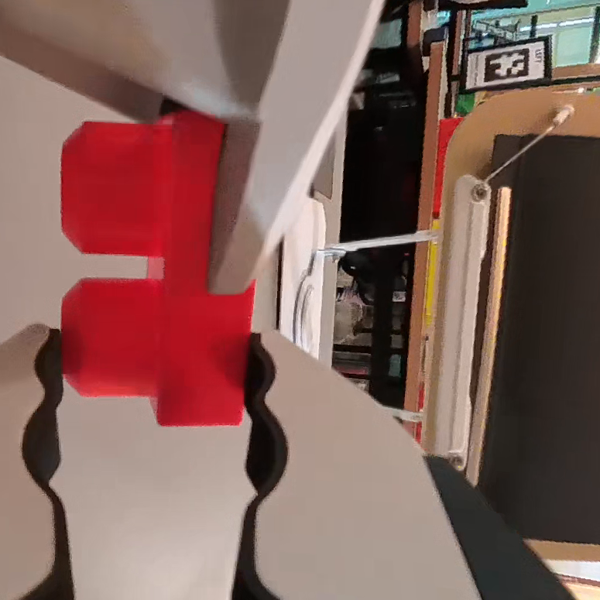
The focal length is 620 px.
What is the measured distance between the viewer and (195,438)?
35.4cm

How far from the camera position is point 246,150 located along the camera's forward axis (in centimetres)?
10.5

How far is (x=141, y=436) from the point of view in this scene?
0.937ft

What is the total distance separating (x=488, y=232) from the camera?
49.5 cm

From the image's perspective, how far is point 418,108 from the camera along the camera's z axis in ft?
6.508

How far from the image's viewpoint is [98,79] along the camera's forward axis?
0.474 feet
